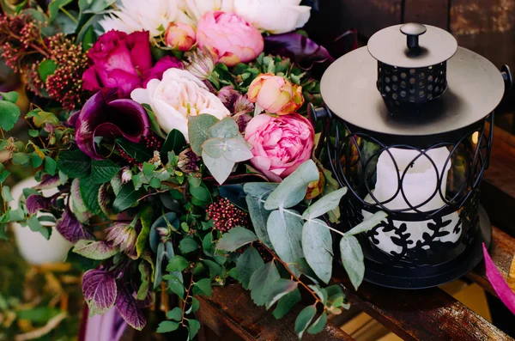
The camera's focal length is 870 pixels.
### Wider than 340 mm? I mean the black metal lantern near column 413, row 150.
No.

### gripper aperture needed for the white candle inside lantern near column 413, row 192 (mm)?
68

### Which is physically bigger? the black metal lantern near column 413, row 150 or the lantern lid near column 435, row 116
black metal lantern

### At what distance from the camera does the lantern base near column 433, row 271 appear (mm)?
773

